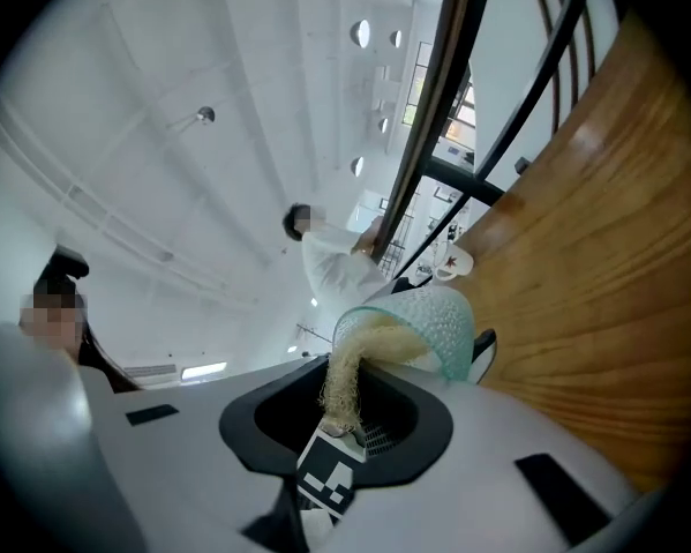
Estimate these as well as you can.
pixel (427, 223) range from camera - 4.10 metres
depth of pixel (309, 226) - 0.92 metres
pixel (218, 314) / pixel (339, 110) distance - 5.51 metres
closest to lens, pixel (287, 252) or pixel (270, 199) - pixel (270, 199)
distance from camera to pixel (230, 149) - 2.06 metres
camera range to pixel (339, 110) - 3.23 metres
